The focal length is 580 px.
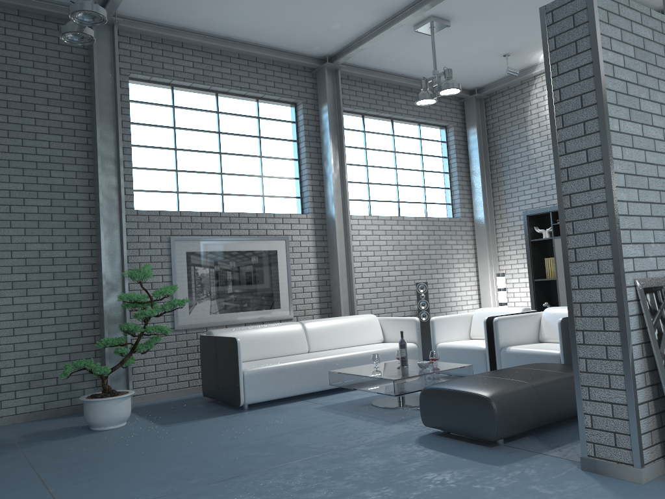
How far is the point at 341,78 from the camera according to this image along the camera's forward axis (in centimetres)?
786

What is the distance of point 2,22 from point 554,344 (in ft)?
20.1

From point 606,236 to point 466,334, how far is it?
3.72 meters

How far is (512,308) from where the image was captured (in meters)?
6.18

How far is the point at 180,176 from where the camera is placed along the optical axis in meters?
6.62

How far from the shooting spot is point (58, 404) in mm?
5494

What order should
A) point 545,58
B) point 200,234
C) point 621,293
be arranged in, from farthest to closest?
1. point 200,234
2. point 545,58
3. point 621,293

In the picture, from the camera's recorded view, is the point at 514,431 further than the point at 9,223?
No

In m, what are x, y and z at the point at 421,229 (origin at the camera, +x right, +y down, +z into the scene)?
(1.30, -0.29, 8.44)

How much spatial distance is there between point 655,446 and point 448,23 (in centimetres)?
516

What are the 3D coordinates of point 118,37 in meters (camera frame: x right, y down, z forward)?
(-2.29, -2.27, 6.16)

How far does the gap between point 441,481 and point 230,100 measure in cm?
541

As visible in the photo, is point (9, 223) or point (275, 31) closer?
point (9, 223)

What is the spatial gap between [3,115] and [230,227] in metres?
2.50

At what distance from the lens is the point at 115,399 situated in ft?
15.6

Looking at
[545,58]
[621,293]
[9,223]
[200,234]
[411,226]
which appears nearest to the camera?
[621,293]

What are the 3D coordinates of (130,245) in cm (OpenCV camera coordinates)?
(-212, -4, 602)

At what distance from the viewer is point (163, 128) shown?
6.56 metres

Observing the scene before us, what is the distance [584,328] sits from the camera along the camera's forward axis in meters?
3.00

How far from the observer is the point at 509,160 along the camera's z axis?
28.9ft

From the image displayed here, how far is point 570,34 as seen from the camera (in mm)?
3038

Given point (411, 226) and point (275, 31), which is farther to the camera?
point (411, 226)

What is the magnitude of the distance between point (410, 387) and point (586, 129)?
7.97 ft
